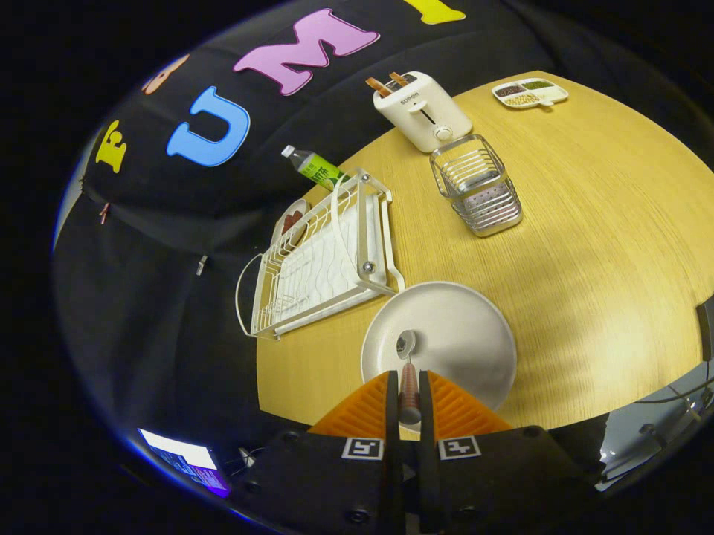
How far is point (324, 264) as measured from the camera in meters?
0.491

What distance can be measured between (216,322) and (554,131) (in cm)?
123.4

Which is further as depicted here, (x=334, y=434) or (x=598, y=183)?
(x=598, y=183)

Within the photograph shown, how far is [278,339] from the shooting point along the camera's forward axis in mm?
552

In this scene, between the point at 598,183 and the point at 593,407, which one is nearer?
the point at 593,407

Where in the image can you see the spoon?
[408,371]

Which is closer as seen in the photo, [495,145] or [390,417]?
[390,417]

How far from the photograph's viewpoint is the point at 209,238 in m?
0.991

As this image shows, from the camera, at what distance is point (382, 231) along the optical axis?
0.386 metres

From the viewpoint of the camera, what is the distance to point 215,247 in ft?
3.443

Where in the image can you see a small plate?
(291, 223)

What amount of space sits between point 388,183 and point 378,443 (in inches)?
19.06

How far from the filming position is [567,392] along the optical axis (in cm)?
12.4

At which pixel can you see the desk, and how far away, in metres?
(598, 223), 0.154 metres

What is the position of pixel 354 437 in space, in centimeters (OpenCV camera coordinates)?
(-0.6, 7.2, 7.1)

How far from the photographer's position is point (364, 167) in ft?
1.896

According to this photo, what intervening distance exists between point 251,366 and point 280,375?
50.6 centimetres

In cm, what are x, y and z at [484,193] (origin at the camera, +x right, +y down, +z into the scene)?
(11.8, -8.4, 20.0)

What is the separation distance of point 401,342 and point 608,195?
1.051 feet

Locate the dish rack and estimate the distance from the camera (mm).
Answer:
(323,253), 514 mm

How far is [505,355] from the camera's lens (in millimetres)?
183

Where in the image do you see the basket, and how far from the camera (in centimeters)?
[476,186], 18.5 centimeters
